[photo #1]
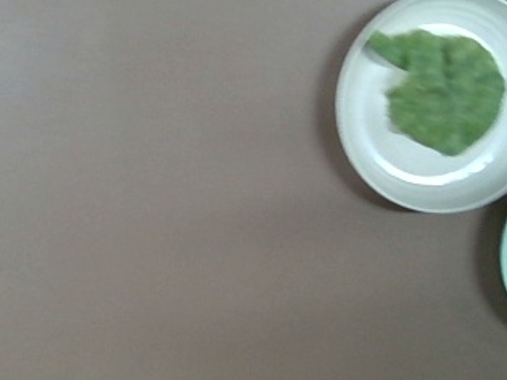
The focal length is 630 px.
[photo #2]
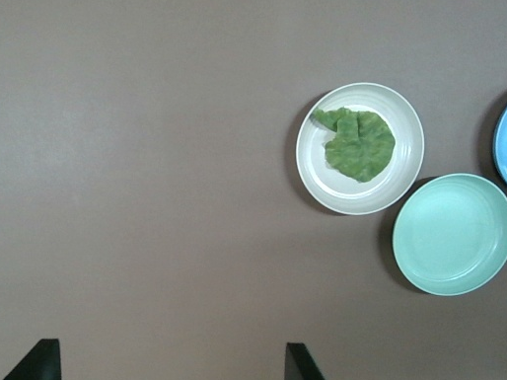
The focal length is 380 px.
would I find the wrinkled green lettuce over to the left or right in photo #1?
right
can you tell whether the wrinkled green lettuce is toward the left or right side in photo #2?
right
